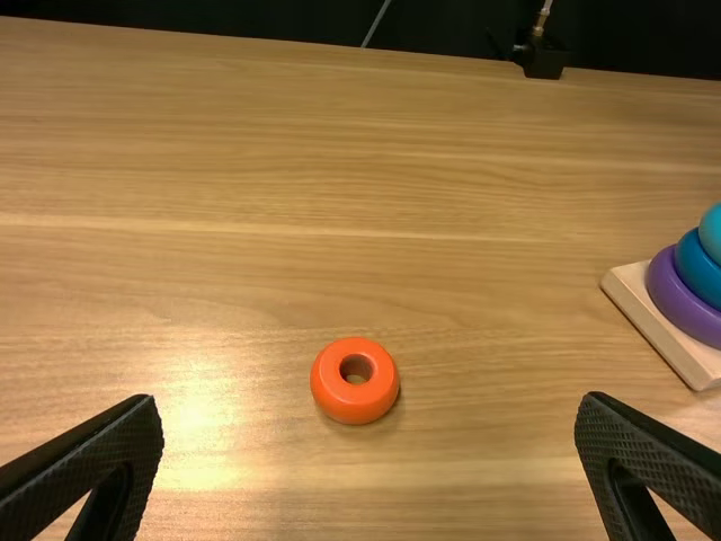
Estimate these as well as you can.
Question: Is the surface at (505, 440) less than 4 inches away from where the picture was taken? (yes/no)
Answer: no

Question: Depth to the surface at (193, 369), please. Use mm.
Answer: Around 223 millimeters.

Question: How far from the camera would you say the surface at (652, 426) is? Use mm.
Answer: Depth: 69 millimeters.

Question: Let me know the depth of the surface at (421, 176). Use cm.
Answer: Somewhere near 36.6 centimeters.

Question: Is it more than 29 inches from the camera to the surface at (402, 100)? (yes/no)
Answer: no

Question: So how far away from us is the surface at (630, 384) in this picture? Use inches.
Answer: Around 9.6 inches.

